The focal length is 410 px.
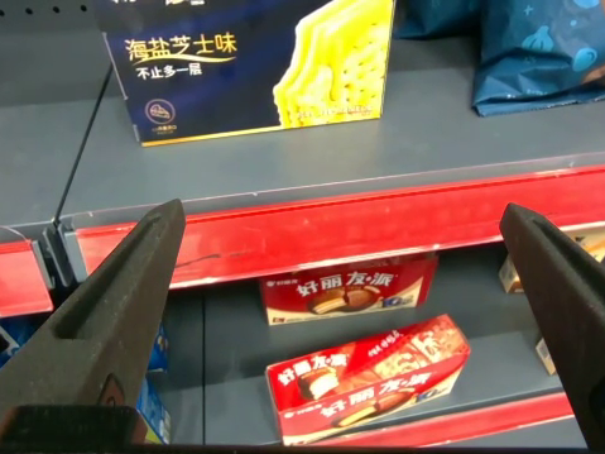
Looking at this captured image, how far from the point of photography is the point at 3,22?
0.46 meters

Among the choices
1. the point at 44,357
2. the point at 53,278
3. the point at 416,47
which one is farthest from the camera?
the point at 416,47

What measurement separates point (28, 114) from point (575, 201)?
1.380 ft

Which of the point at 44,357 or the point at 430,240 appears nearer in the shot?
the point at 44,357

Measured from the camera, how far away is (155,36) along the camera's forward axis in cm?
26.6

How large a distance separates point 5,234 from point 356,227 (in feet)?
0.69

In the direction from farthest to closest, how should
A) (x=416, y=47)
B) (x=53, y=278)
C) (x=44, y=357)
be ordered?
(x=416, y=47)
(x=53, y=278)
(x=44, y=357)

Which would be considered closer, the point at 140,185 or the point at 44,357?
the point at 44,357

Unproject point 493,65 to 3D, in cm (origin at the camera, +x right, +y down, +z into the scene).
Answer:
(15.7, -13.3, 33.1)

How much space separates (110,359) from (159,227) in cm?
3.9

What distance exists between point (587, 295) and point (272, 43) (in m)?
0.26

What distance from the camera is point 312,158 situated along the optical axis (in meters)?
0.29

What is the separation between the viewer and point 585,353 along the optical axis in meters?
0.08

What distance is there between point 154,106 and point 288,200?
0.12 metres

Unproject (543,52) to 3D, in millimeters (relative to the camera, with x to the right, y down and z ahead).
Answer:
(185, -133, 305)

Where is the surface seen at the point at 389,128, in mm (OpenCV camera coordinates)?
(68, -77, 317)

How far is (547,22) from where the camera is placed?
295mm

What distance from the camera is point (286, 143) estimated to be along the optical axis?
1.013 ft

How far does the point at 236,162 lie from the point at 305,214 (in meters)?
0.07

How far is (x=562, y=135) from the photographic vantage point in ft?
1.00

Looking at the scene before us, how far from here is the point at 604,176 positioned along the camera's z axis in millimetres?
287

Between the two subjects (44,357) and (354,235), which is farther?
(354,235)

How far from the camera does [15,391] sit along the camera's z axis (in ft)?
0.21
